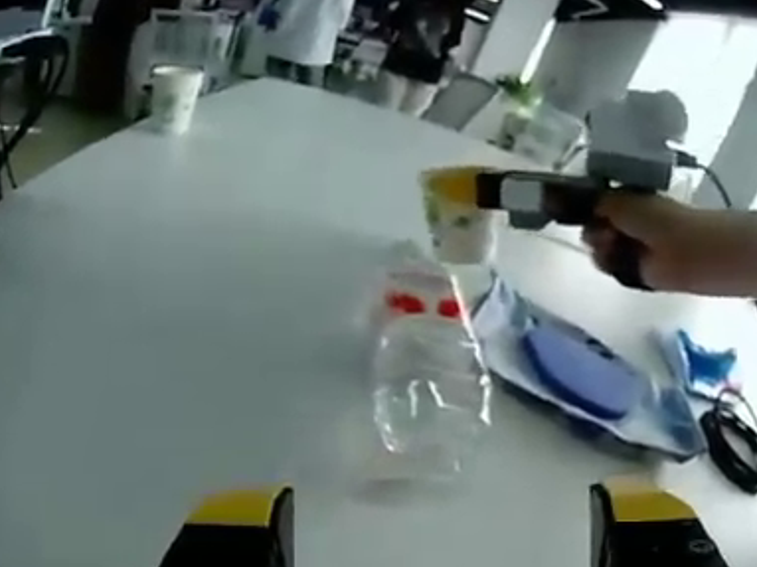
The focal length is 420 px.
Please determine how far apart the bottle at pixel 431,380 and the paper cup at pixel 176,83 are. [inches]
19.0 inches
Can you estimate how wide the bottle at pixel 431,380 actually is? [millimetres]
56 millimetres
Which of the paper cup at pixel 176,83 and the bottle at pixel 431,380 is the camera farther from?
the paper cup
